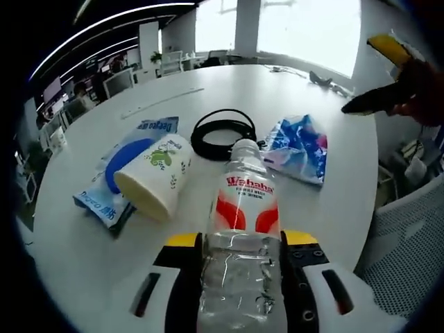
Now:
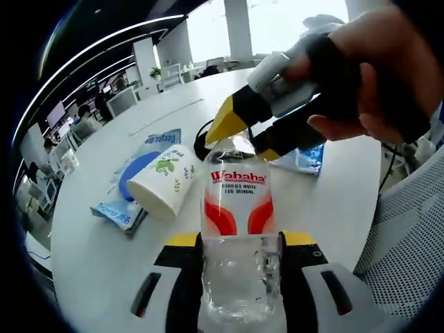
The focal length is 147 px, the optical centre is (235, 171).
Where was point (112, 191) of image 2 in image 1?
[97, 179]
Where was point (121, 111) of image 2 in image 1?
[116, 92]
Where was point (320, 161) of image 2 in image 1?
[323, 172]
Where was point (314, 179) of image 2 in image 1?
[317, 189]
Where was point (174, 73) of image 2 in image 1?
[175, 59]
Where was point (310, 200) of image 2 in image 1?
[312, 211]
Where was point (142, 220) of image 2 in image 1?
[128, 217]
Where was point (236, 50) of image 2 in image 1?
[240, 45]
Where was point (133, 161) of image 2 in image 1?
[123, 147]
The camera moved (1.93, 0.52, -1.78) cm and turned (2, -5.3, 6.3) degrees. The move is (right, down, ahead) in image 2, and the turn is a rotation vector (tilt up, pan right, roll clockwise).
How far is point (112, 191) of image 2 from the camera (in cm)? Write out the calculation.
Same point in image 1: (97, 179)
Lens distortion: too large to triangulate
Estimated depth: about 19.0 cm
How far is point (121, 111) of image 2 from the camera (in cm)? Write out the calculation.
Same point in image 1: (116, 92)
Lens distortion: too large to triangulate
Estimated depth: about 148.9 cm
